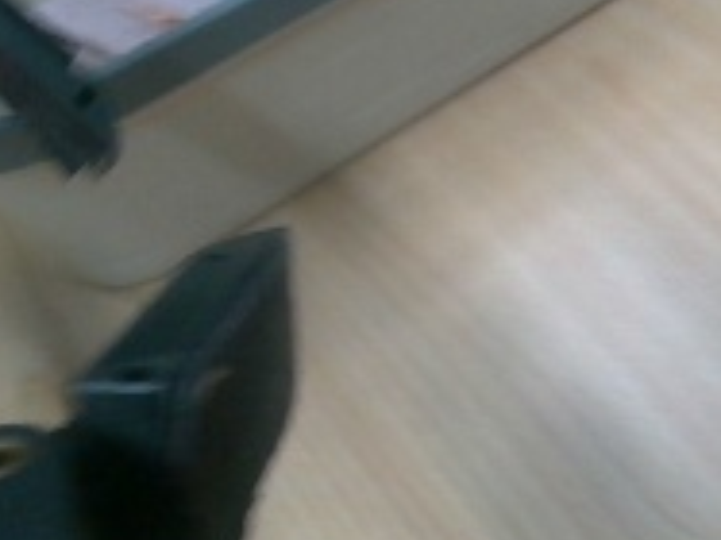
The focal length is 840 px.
Depth of the spot at (x=464, y=221) from the viewer?
about 27.8 centimetres

Tell me the distance from the viewpoint to the spot at (x=464, y=121).
about 30.2 centimetres

what depth is the spot at (x=379, y=260) at
about 27.8 centimetres

Checking: how far is the spot at (x=240, y=148) from my camera right now?
about 26.6 centimetres

Guess how far the spot at (x=75, y=325) is from the lens.
about 29.4 centimetres

What distance separates the spot at (x=206, y=117) from the spot at (x=75, y=325)?
about 9.1 centimetres

Tell me how far into the scene the spot at (x=206, y=117) sits, measured from the camera.
about 24.9 centimetres

